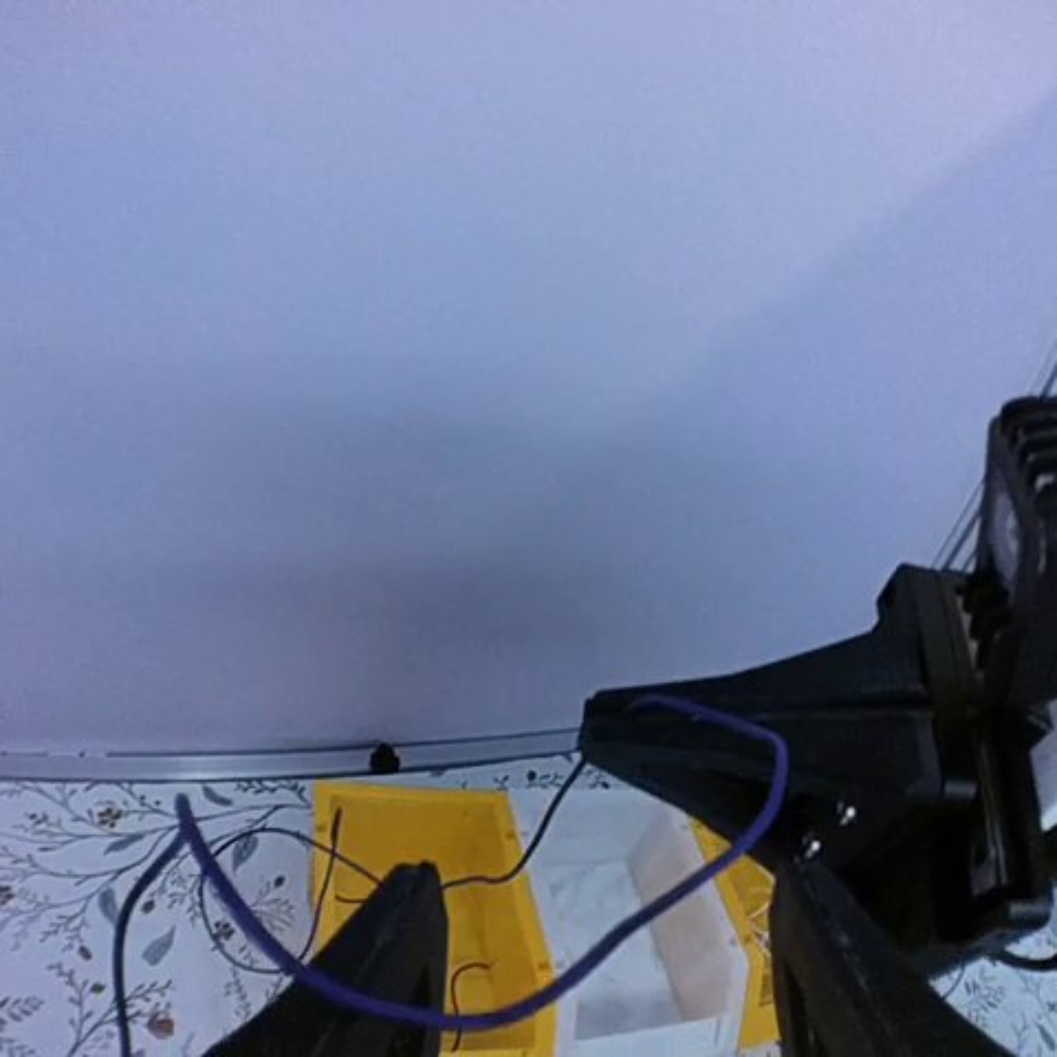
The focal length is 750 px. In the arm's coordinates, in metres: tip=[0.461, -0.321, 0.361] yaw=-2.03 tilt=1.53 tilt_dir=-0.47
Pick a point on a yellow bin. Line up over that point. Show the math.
Yellow bin: pixel (461, 831)
Going straight down, the gripper lands: below the picture
Gap right in the picture ~ 0.015 m
Gap up in the picture ~ 0.233 m
Picture right, in the arm's axes = (cos(yaw), sin(yaw)) = (cos(-2.03), sin(-2.03)) = (-0.443, -0.896)
Picture up, in the arm's axes = (-sin(yaw), cos(yaw)) = (0.896, -0.443)
Move = gap right * picture right + gap up * picture up = 0.015 * (-0.443, -0.896) + 0.233 * (0.896, -0.443) = (0.202, -0.117) m
Target = tip + move = (0.461, -0.321) + (0.202, -0.117) = (0.663, -0.438) m
Length of the move = sqrt(0.202**2 + (-0.117)**2) = 0.233 m
Already lined up (within 0.02 m)? 0.233 >= 0.02, so no
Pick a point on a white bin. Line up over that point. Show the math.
White bin: pixel (670, 992)
Going straight down, the gripper lands: below the picture
Gap right in the picture ~ 0.175 m
Gap up in the picture ~ 0.171 m
Picture right, in the arm's axes = (cos(yaw), sin(yaw)) = (cos(-2.03), sin(-2.03)) = (-0.443, -0.896)
Picture up, in the arm's axes = (-sin(yaw), cos(yaw)) = (0.896, -0.443)
Move = gap right * picture right + gap up * picture up = 0.175 * (-0.443, -0.896) + 0.171 * (0.896, -0.443) = (0.076, -0.233) m
Target = tip + move = (0.461, -0.321) + (0.076, -0.233) = (0.537, -0.554) m
Length of the move = sqrt(0.076**2 + (-0.233)**2) = 0.245 m
Already lined up (within 0.02 m)? 0.245 >= 0.02, so no
